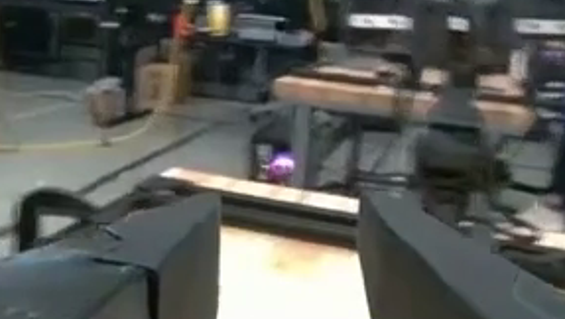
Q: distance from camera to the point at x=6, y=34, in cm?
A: 530.5 centimetres
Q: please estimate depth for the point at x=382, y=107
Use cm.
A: 200.0 centimetres
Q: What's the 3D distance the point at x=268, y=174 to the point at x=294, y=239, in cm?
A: 201.3 centimetres
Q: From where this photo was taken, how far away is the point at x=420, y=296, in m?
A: 0.081 metres
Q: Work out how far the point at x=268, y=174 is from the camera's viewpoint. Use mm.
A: 2798 millimetres
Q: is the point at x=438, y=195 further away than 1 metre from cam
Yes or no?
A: no
